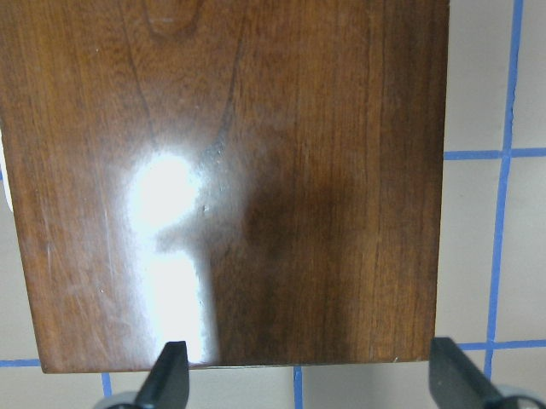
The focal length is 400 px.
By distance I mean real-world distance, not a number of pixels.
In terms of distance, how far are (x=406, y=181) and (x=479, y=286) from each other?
31.4 cm

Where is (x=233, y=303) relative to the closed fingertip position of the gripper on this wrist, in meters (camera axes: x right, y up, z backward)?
(-0.039, -0.005, -0.091)

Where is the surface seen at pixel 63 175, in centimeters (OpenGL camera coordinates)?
(-12.5, 1.8, -23.4)

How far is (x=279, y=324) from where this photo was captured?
0.255 meters

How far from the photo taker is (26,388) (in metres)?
0.500

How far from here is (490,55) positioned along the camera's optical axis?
1.383 feet

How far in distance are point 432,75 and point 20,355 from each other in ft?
1.810

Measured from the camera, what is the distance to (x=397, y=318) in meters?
0.255

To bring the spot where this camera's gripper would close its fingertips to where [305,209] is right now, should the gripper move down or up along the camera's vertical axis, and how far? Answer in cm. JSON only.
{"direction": "up", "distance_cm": 5.6}

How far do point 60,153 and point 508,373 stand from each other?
1.831ft

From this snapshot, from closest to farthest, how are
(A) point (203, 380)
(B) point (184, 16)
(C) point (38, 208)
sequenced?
(B) point (184, 16)
(C) point (38, 208)
(A) point (203, 380)

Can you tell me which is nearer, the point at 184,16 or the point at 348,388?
the point at 184,16

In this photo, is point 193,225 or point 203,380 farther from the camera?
point 203,380

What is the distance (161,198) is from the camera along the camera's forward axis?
237 mm

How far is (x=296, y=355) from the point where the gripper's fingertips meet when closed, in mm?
107

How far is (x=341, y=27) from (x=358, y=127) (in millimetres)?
56

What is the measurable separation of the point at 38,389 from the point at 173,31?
0.499 metres

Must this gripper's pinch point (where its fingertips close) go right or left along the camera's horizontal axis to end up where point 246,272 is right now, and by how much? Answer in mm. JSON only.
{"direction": "left", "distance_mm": 30}

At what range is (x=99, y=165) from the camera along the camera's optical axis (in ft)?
0.764

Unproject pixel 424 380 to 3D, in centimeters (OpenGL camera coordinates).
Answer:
(18.9, -22.1, -50.1)

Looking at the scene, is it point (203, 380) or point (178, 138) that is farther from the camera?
point (203, 380)

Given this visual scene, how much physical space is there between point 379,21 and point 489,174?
302mm

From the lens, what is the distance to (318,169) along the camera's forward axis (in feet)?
0.770

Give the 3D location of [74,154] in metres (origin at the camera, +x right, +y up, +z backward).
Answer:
(-0.117, 0.030, -0.231)

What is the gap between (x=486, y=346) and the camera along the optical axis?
493 mm

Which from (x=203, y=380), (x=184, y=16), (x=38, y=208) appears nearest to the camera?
(x=184, y=16)

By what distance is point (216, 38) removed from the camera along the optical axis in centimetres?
22.0
